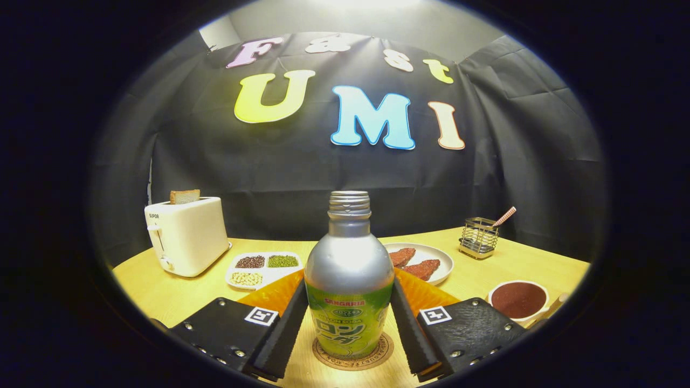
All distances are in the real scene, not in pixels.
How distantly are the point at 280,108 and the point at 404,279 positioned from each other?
2.161ft

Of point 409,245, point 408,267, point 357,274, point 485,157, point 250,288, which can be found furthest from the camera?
point 485,157

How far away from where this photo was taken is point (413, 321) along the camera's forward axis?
6.6 cm

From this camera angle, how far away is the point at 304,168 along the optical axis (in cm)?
54.0

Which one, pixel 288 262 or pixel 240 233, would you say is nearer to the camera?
pixel 288 262

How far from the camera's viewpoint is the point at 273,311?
69 mm

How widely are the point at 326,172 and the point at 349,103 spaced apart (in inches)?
12.57

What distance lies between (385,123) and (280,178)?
1.449 feet

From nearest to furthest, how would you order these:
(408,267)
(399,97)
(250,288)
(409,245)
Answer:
(250,288) < (408,267) < (409,245) < (399,97)

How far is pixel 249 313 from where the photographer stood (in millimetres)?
62

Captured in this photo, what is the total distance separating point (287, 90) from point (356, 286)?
72.7 centimetres

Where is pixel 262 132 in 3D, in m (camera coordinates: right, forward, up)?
(-0.295, 0.504, 0.265)

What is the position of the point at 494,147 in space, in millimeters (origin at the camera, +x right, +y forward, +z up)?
(855, 743, 364)

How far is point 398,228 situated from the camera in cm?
62.5

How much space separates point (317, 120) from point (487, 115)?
40.38 inches

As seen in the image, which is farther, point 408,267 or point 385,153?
point 385,153

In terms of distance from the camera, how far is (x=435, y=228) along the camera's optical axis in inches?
26.46

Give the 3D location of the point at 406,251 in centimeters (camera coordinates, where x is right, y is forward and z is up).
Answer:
(12.2, 35.5, -12.7)

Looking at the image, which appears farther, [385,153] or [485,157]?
[485,157]

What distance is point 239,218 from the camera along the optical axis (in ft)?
1.645

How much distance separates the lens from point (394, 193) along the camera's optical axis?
614 millimetres

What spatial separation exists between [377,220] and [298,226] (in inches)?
10.43

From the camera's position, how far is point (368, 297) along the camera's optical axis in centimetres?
9.5
